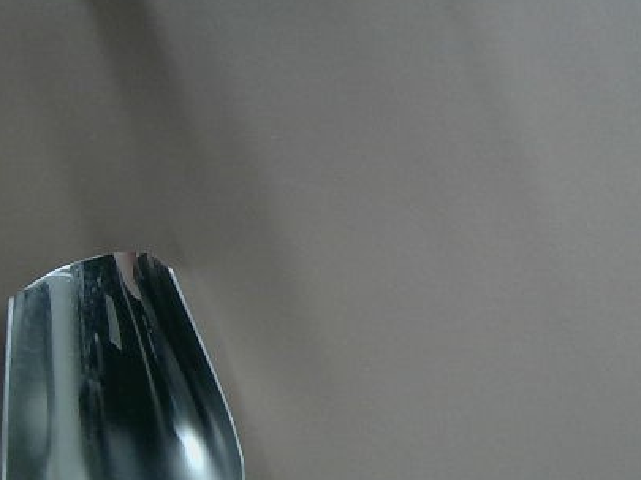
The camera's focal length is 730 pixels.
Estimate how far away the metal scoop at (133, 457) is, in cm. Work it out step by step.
Physical size ~ 9.7 cm
Opposite edges: (2, 457), (241, 457)
Size in the image = 241 - 2 = 239 px
Distance from the camera = focal length * physical size / size in the image = 730 * 9.7 / 239 = 29.6 cm
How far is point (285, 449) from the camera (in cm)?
34.0
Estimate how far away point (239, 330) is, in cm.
33.7
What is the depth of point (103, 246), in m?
0.331
